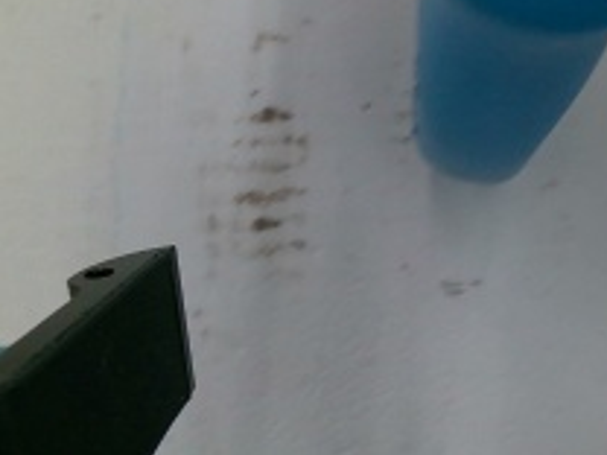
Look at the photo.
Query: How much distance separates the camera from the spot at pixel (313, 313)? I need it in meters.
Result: 0.255 m
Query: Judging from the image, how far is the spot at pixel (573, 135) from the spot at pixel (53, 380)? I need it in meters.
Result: 0.230 m
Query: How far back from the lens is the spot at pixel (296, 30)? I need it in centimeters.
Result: 27.3 cm
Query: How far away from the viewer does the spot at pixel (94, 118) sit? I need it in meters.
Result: 0.280 m
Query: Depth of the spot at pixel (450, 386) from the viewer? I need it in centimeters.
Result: 24.3 cm
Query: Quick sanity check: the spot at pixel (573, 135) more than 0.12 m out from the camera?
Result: yes
